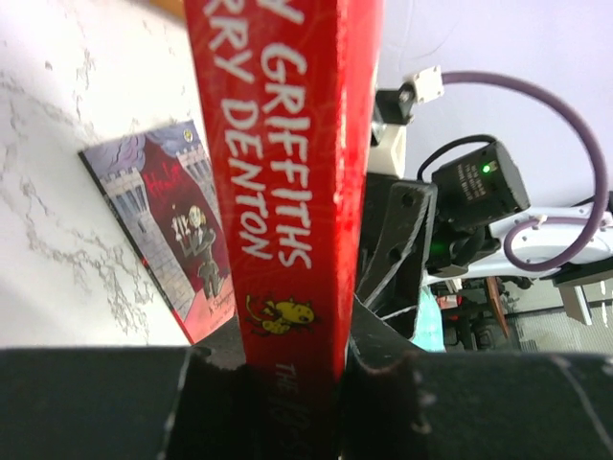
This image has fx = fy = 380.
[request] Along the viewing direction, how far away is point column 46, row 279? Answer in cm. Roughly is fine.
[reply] 25
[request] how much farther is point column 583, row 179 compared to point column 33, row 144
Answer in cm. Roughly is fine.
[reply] 45
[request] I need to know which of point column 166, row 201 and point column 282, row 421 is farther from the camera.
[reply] point column 166, row 201
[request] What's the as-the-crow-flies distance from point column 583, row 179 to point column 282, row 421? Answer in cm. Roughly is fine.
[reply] 83
